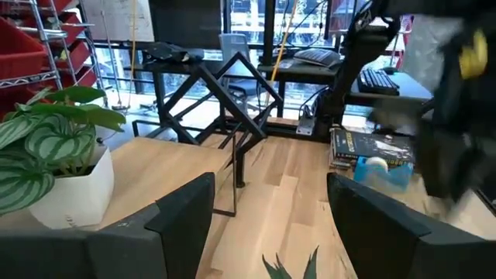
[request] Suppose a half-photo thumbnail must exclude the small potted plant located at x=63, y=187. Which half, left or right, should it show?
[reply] right
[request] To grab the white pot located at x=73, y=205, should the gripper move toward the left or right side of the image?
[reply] left
